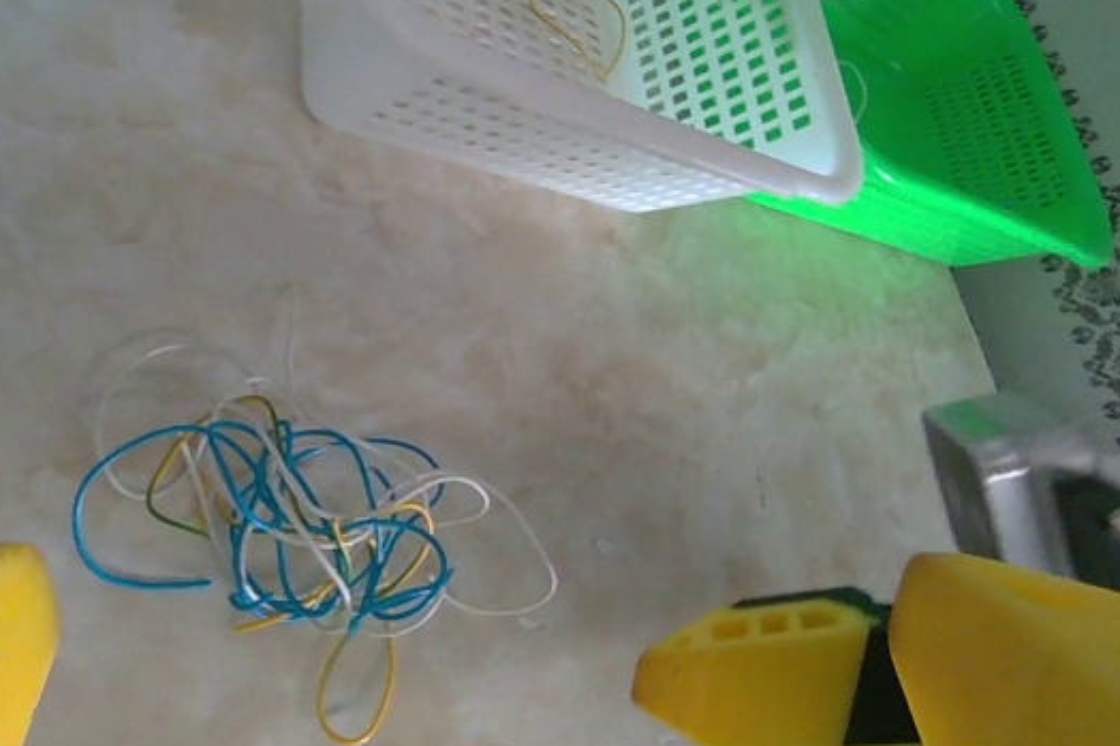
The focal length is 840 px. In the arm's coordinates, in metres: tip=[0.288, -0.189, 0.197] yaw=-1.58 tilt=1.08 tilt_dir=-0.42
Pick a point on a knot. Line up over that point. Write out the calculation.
Knot: pixel (300, 522)
Spot straight below the gripper: (65, 666)
Offset right in the image ≈ 0.058 m
Offset up in the image ≈ 0.044 m
Image right, in the arm's axes = (cos(yaw), sin(yaw)) = (cos(-1.58), sin(-1.58)) = (-0.009, -1.000)
Image up, in the arm's axes = (-sin(yaw), cos(yaw)) = (1.000, -0.009)
Move = offset right × image right + offset up × image up = 0.058 × (-0.009, -1.000) + 0.044 × (1.000, -0.009) = (0.043, -0.058) m
Goal = tip + move = (0.288, -0.189) + (0.043, -0.058) = (0.331, -0.247) m
Distance to move = √(0.043² + (-0.058)²) = 0.072 m
Lined up to begin with (within 0.02 m)? 0.072 ≥ 0.02, so no
